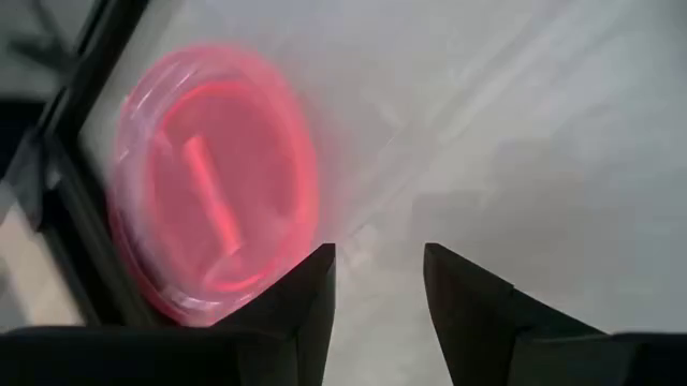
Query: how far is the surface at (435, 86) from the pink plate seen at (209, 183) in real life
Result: 13.7 centimetres
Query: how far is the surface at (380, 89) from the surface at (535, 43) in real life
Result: 6.3 centimetres
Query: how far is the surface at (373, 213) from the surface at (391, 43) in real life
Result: 7.7 centimetres
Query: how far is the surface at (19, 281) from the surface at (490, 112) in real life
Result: 36.6 centimetres
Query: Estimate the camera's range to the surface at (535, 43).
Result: 13.0 centimetres
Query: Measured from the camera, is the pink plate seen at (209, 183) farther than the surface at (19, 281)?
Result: no
